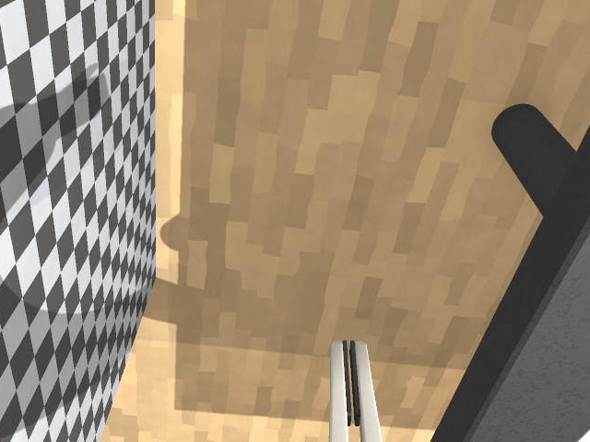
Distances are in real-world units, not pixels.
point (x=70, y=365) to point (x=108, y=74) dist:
34.2 cm
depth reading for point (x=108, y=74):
62.7 cm
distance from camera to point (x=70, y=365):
62.7 cm
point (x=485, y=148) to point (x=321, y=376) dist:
68.9 cm
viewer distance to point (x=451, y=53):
84.0 cm
